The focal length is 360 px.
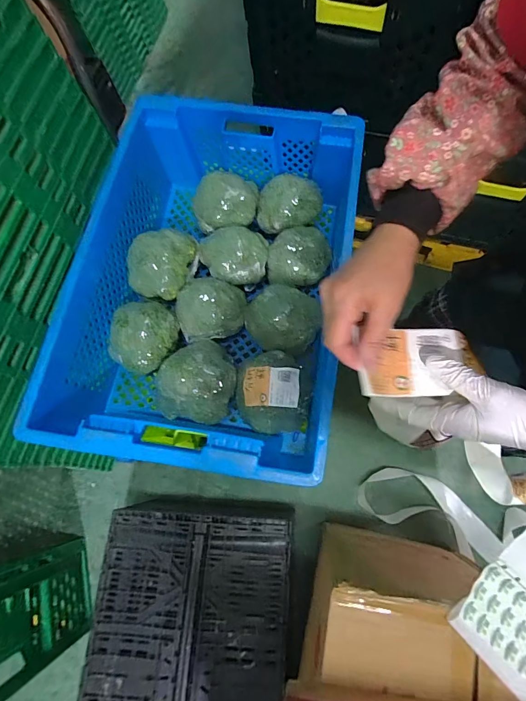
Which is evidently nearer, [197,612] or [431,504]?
[197,612]

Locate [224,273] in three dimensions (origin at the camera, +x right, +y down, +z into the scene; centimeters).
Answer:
(-6.4, -13.5, 62.3)

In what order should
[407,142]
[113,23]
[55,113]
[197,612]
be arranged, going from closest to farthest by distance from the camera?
[407,142] → [55,113] → [197,612] → [113,23]

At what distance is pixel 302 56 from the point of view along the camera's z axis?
2.127 ft

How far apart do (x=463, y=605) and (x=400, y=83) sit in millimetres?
826

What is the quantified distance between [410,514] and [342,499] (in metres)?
0.176

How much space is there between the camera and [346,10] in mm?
569

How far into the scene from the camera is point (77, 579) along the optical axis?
0.922m

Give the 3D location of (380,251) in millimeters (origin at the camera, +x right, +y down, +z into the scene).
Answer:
(98, -82, 285)

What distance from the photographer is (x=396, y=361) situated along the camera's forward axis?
0.325m

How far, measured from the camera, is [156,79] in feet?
5.235

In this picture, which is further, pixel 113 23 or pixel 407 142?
pixel 113 23

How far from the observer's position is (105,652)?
75.9 centimetres

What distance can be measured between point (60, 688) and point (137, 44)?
2.100 metres

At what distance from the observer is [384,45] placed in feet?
1.942

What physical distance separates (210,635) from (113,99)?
66.58 inches

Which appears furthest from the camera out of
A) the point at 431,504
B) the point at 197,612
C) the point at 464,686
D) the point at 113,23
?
the point at 113,23

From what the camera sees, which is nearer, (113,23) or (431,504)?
(431,504)

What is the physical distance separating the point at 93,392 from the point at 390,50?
0.773 m

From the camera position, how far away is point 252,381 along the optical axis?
55.6 centimetres

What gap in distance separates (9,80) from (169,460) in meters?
0.539

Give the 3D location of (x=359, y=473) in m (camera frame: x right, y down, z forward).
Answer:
(0.271, 0.339, 0.991)

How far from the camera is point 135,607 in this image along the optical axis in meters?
0.778
